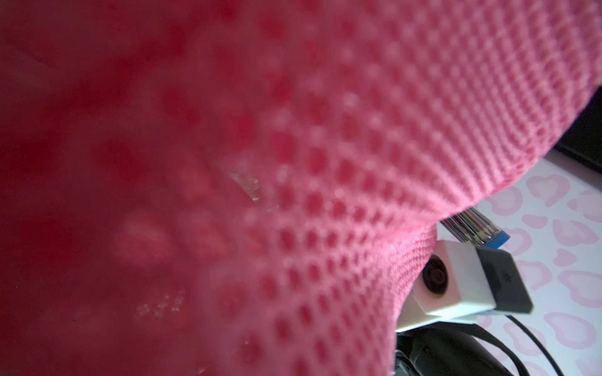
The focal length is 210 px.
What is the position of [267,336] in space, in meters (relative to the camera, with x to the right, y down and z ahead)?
(-0.005, 0.026, 0.040)

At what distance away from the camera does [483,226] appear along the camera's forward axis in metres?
0.405

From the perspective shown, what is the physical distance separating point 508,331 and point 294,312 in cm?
79.6

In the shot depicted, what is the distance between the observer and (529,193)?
488 mm

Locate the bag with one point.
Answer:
[358, 163]

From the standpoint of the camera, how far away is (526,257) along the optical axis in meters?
0.501

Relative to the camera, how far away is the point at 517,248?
1.676ft

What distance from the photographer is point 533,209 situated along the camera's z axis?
48.7 centimetres

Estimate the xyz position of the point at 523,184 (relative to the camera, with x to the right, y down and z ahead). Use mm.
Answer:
(542, -8, 494)

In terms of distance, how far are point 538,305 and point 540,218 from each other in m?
0.192

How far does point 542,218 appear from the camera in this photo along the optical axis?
47.7 centimetres

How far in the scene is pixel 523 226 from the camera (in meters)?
0.500

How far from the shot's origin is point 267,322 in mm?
40
